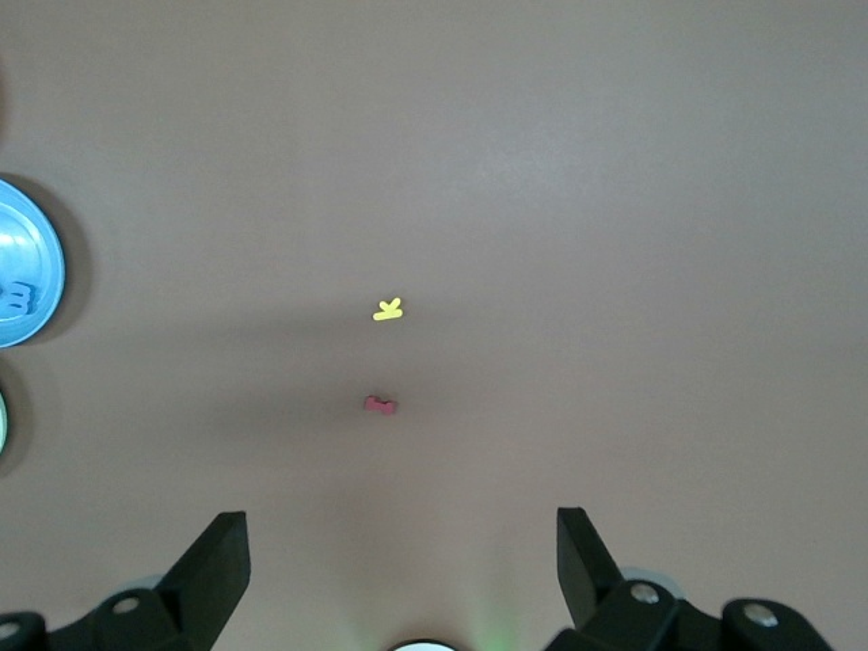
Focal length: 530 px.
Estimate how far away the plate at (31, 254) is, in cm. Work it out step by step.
Physical size ~ 15.0 cm
Edges: (32, 201), (32, 335)
Apparent size = 335 - 201 = 134 px
Depth = focal length * physical size / apparent size = 530 * 15.0 / 134 = 59.3 cm
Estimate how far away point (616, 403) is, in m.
0.63
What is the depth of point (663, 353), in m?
0.61
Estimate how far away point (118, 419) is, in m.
0.63
